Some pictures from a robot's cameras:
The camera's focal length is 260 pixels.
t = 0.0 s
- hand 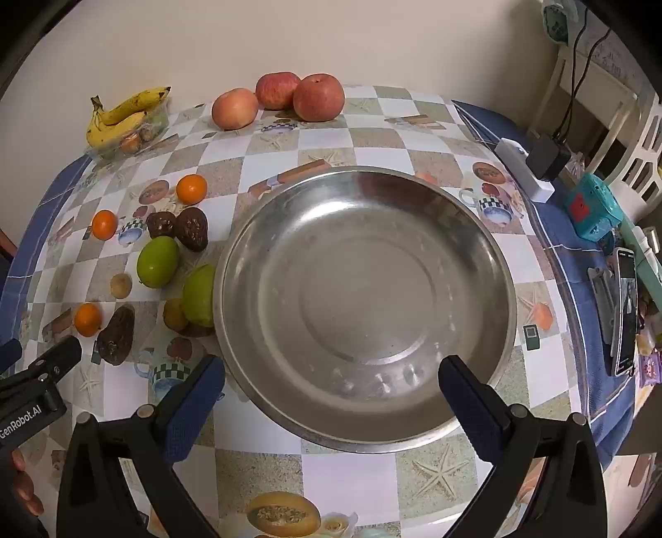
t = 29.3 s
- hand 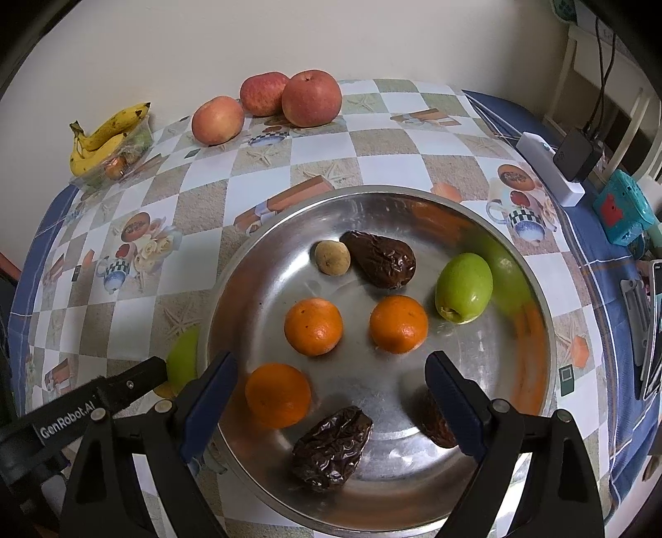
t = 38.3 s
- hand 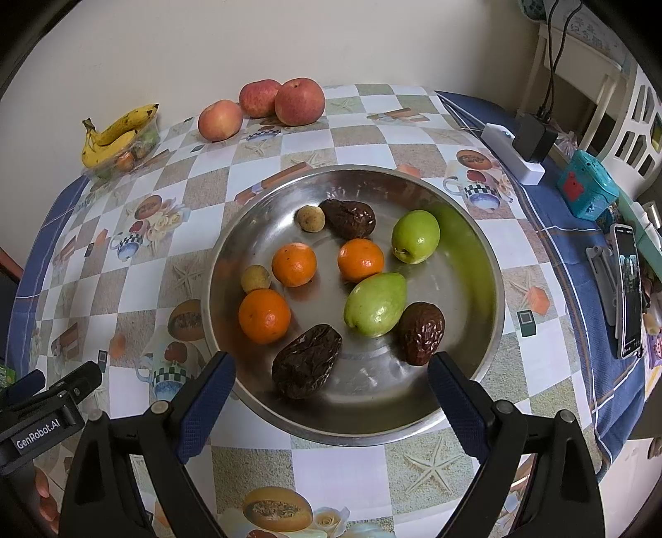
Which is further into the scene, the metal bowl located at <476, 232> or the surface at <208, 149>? The surface at <208, 149>
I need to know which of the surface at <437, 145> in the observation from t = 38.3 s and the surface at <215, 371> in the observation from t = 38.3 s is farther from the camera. The surface at <437, 145> in the observation from t = 38.3 s
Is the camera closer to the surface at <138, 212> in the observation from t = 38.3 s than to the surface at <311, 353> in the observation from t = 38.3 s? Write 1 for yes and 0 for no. 0
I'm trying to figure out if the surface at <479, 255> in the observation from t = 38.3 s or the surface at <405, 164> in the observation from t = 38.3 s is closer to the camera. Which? The surface at <479, 255> in the observation from t = 38.3 s
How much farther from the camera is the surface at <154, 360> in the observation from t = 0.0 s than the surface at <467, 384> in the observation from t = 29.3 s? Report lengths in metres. 0.091m
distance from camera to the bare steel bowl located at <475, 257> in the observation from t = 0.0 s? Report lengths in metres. 0.194m
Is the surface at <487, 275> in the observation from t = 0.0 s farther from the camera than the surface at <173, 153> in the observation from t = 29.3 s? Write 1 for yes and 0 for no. 0
